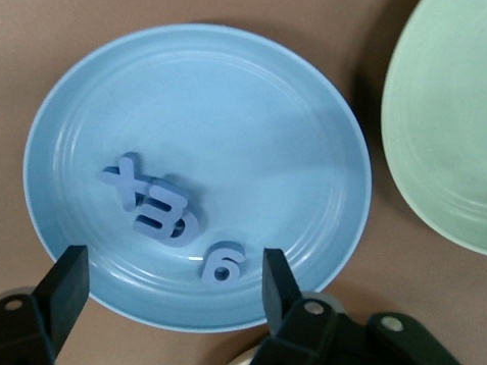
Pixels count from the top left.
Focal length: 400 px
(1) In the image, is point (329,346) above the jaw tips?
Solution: no
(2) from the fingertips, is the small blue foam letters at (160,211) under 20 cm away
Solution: yes
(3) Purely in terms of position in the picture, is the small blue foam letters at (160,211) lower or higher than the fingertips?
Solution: higher
